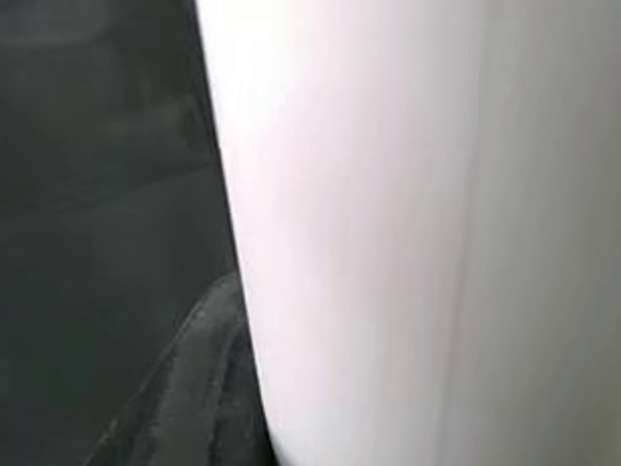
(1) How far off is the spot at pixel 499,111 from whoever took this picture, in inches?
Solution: 2 in
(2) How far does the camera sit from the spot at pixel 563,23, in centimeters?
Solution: 4 cm
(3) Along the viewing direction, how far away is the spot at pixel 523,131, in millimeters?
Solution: 48 mm
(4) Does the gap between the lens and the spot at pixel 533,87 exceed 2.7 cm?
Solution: yes
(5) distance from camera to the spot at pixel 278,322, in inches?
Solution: 2 in
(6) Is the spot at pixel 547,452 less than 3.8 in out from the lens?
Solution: yes
